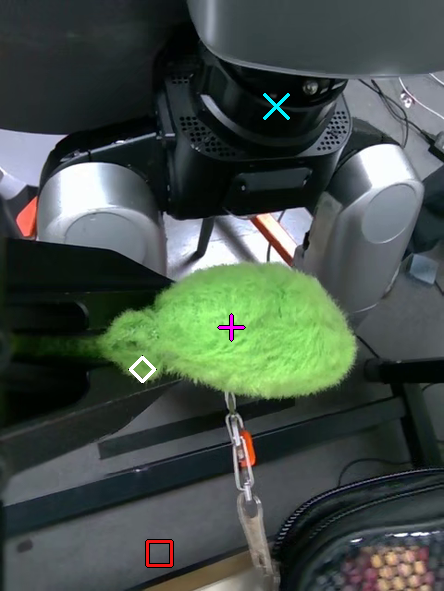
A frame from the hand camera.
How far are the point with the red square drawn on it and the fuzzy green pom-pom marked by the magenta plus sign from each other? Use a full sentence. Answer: From the point with the red square drawn on it to the fuzzy green pom-pom marked by the magenta plus sign it is 0.860 metres.
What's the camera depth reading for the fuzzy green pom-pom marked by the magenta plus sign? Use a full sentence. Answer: By my estimate, the fuzzy green pom-pom marked by the magenta plus sign is 0.065 metres from the camera.
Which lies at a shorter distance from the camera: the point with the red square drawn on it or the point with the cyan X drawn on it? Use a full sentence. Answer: Between the point with the cyan X drawn on it and the point with the red square drawn on it, the nearer to the camera turns out to be the point with the cyan X drawn on it.
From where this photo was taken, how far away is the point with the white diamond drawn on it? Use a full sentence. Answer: The camera sees the point with the white diamond drawn on it at a depth of 0.066 metres.
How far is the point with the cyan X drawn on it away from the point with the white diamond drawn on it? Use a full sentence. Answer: The estimated distance from the point with the white diamond drawn on it to the point with the cyan X drawn on it is 0.132 metres.
